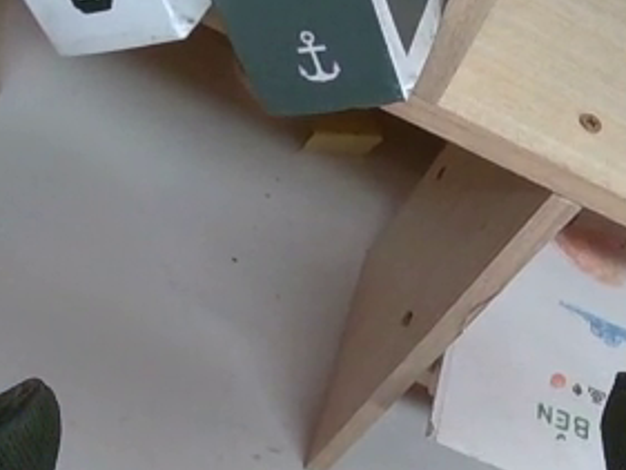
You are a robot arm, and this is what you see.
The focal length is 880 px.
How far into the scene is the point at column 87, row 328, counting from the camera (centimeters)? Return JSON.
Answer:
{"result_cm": 45.8}
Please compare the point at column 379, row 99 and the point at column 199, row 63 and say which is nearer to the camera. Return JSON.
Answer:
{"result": "point at column 379, row 99"}
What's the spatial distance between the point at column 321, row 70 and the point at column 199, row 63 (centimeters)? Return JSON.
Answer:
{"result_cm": 40.1}
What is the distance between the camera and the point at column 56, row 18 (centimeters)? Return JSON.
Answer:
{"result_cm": 21.0}
